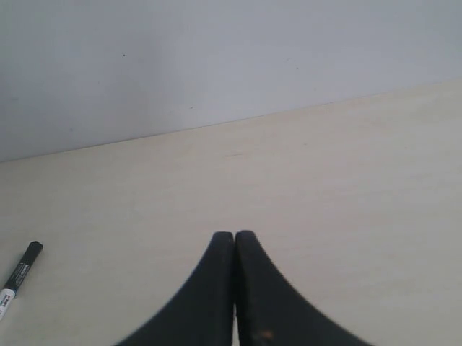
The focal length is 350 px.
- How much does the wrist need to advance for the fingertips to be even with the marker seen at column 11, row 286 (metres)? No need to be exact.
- 0.22 m
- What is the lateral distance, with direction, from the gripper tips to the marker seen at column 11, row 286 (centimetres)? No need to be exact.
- 23 cm to the left
